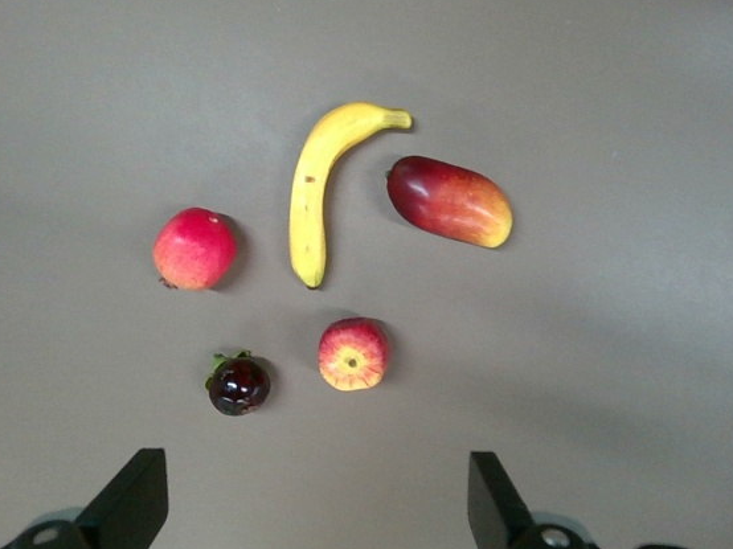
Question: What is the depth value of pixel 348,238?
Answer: 521 millimeters.

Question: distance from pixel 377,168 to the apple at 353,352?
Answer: 182 millimeters.

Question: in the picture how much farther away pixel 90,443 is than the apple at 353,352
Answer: 106 millimeters.

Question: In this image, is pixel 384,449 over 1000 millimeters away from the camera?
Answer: No.

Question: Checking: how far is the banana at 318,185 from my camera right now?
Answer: 481 millimeters.

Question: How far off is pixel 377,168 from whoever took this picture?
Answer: 510 millimeters.

